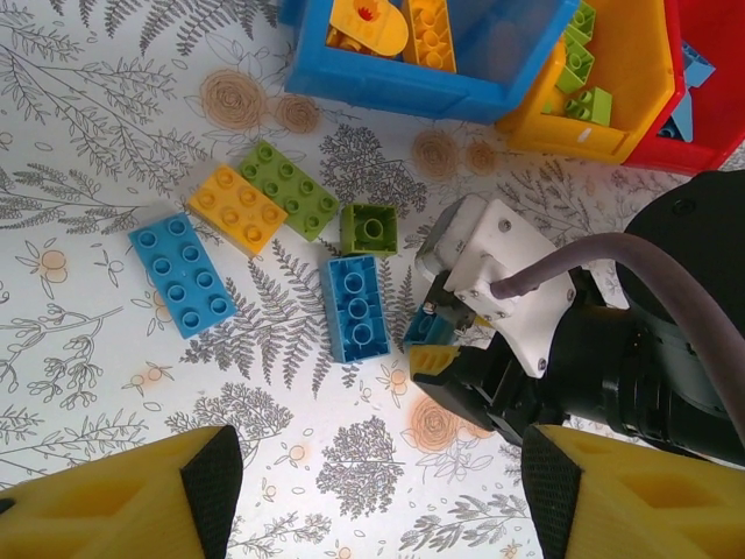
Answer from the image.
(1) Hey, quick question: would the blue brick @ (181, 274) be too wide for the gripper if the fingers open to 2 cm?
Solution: Yep
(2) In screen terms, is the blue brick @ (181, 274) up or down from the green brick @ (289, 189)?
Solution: Down
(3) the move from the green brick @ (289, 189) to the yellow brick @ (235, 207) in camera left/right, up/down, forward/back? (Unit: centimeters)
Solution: Left 2.6 cm / down 1.5 cm / back 2.3 cm
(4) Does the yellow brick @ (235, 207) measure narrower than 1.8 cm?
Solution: Nope
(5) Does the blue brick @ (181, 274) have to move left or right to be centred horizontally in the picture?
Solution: Right
